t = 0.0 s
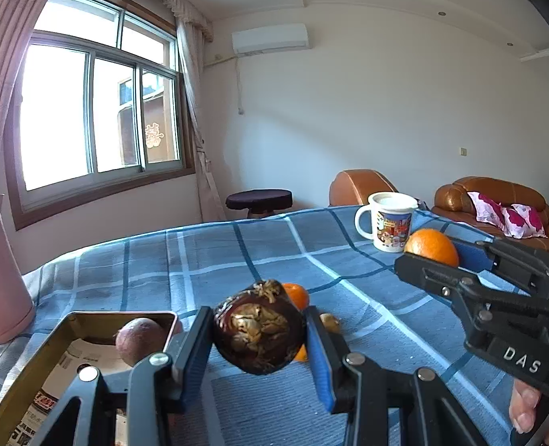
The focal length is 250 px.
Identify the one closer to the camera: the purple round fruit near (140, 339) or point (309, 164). The purple round fruit near (140, 339) sits closer.
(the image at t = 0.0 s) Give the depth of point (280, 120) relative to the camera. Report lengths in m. It's about 2.36 m away.
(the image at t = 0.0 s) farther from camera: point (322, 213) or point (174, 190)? I'd go with point (174, 190).
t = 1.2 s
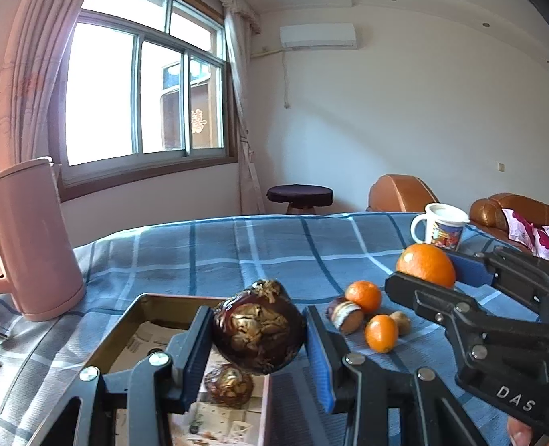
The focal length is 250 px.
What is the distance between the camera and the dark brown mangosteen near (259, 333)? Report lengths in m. The depth is 0.09 m.
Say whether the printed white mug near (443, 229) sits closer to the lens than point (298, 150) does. Yes
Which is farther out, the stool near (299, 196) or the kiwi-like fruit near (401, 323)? I'd go with the stool.
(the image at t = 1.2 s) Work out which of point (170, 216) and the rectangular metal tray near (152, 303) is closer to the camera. That would be the rectangular metal tray near (152, 303).
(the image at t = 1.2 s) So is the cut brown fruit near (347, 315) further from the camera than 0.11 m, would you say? Yes
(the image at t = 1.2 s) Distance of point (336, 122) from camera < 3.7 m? Yes
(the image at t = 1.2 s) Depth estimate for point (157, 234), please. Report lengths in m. The camera is 0.40 m from point (157, 234).
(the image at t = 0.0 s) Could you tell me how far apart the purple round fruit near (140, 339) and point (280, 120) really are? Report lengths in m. The distance is about 2.49 m.
